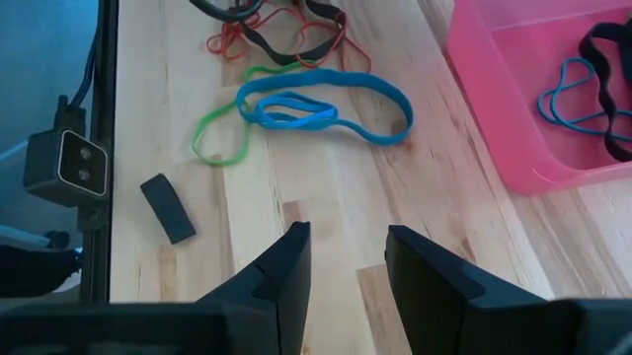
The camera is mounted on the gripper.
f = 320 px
finger alignment to the pink bin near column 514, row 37 (cm) = right by 18; up by 8
the black strap near column 615, row 33 left/right of gripper = right
the pink bin forward separation from the jaw tips along the gripper's axis (cm) = 24
